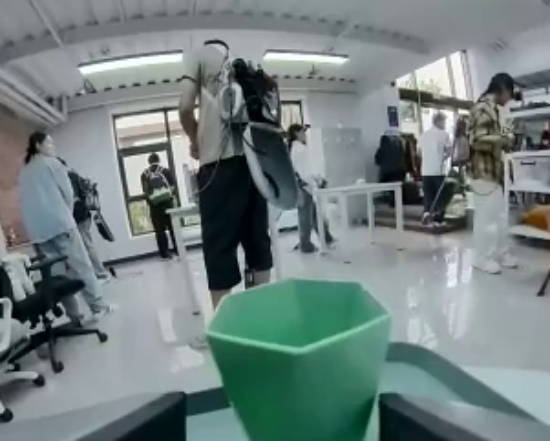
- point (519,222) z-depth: 283.4 cm
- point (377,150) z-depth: 572.0 cm
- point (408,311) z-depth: 159.6 cm
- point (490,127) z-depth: 179.9 cm
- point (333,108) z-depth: 549.3 cm
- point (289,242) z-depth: 418.6 cm
